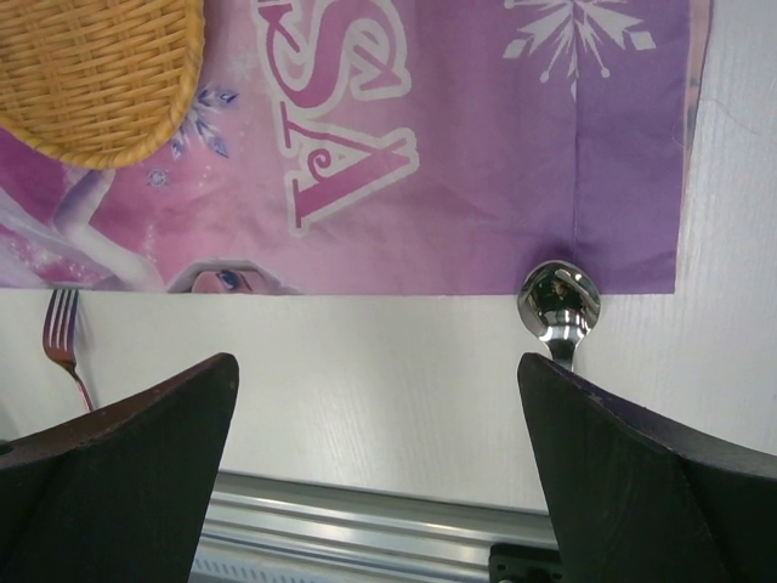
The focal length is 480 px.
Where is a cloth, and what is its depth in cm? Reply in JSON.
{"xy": [368, 146], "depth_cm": 24.8}
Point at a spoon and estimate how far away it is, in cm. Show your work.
Pixel: (560, 304)
Edges: (521, 291), (592, 328)
Size in the image = √((592 − 521)² + (328 − 291)²) = 80 px
Real size ≈ 4.4 cm
Depth = focal length × real size ÷ size in the image = 480 × 4.4 ÷ 80 = 26.4 cm
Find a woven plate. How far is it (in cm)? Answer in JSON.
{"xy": [98, 73], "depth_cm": 26.1}
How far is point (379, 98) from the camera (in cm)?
23.5
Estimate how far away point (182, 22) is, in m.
0.228
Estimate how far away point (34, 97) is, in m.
0.274
